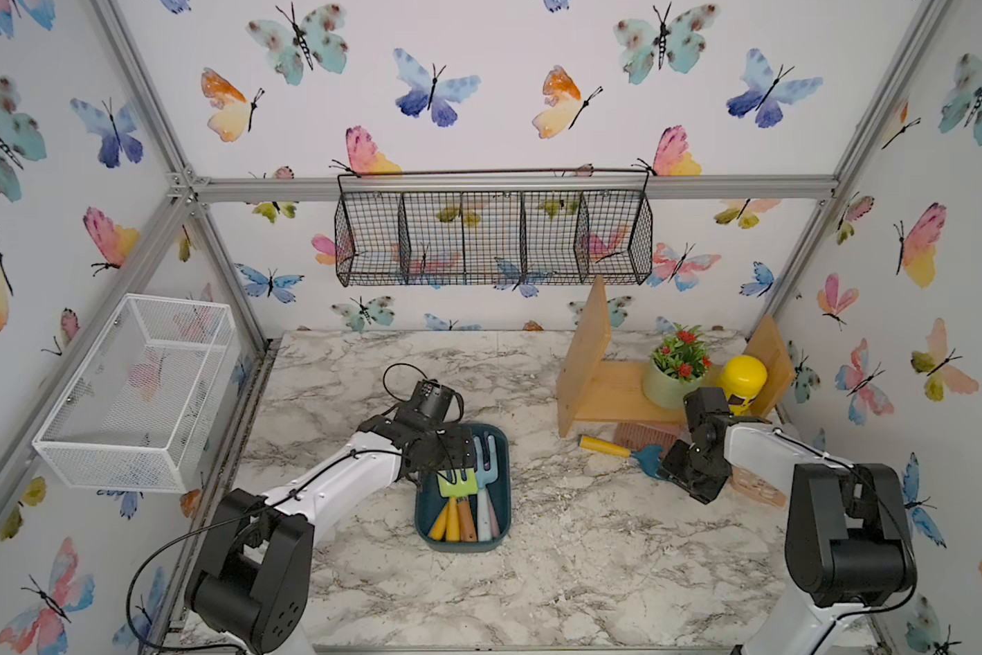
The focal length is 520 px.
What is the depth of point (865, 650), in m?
0.825
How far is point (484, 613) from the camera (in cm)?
85.1
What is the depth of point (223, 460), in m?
1.087
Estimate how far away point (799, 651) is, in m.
0.581
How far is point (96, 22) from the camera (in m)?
0.740
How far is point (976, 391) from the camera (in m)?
0.704
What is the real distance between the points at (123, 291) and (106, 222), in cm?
13.1
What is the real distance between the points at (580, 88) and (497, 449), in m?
0.637
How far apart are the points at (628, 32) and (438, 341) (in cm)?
69.6
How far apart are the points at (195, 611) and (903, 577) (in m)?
0.663
